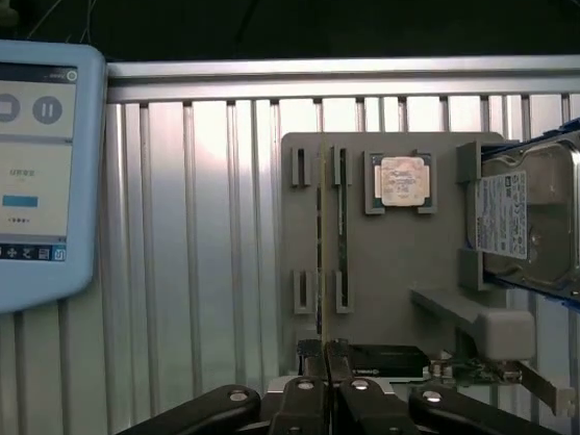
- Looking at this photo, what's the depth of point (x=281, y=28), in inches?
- approximately 47.9 inches
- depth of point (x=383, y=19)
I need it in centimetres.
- approximately 122.3 centimetres
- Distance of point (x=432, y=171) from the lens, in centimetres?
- approximately 36.4 centimetres
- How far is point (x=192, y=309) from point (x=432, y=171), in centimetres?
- approximately 25.1 centimetres
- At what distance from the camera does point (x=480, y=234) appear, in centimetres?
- approximately 34.2 centimetres
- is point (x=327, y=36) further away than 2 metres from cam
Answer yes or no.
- no
